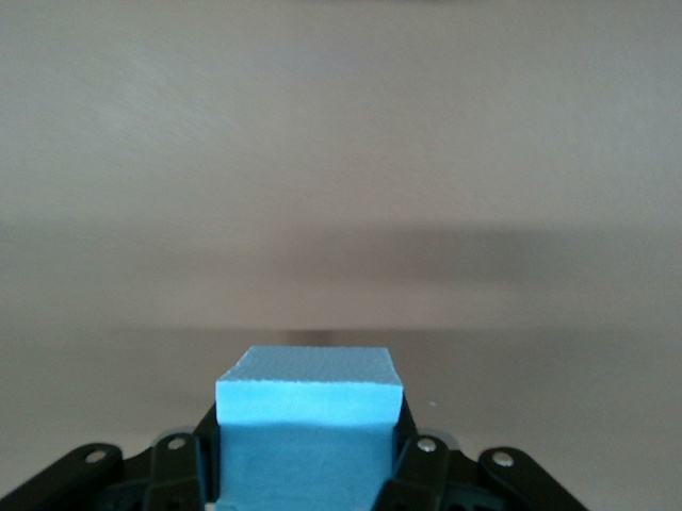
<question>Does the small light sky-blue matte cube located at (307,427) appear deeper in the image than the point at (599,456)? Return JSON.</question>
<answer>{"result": false}</answer>
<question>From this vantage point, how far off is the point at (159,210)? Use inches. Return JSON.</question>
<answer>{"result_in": 8.3}</answer>
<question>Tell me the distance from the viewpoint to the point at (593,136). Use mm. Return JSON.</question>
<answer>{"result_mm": 209}</answer>
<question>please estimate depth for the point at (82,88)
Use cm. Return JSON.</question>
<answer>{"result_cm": 19.8}</answer>
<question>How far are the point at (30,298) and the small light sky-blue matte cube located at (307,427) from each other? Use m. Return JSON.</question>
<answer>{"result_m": 0.183}</answer>
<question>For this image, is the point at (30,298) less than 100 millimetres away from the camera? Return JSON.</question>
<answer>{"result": false}</answer>
